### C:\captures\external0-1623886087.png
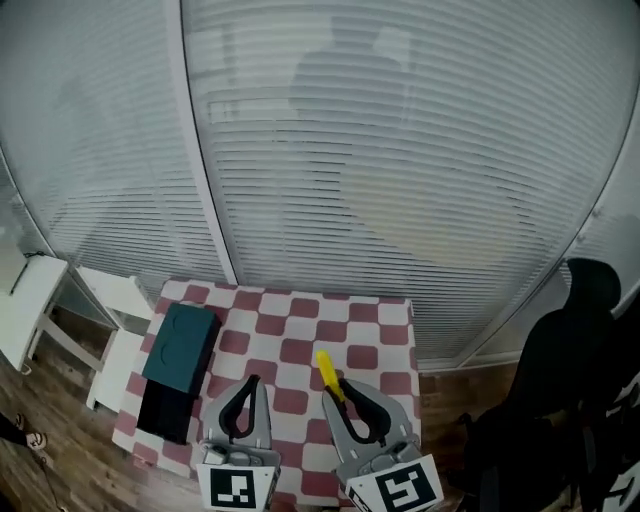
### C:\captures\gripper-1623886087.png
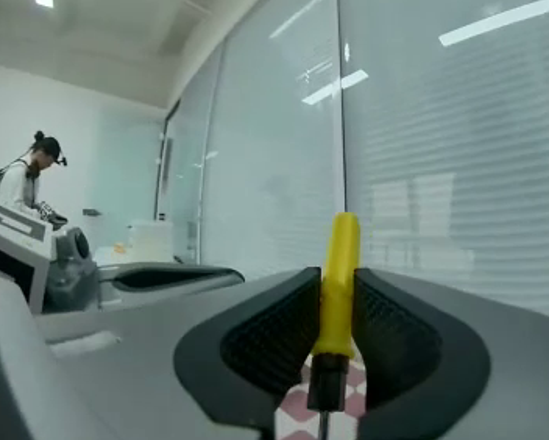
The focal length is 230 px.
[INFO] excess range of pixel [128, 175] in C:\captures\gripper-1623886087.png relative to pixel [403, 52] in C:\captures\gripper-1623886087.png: 2.576 m
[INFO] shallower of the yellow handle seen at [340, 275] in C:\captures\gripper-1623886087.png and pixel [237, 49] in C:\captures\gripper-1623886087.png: the yellow handle seen at [340, 275] in C:\captures\gripper-1623886087.png
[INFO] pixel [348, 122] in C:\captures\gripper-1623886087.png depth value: 0.540 m
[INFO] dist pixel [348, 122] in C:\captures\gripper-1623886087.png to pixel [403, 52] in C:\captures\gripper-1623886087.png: 0.225 m
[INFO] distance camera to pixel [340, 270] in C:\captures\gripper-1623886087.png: 0.115 m
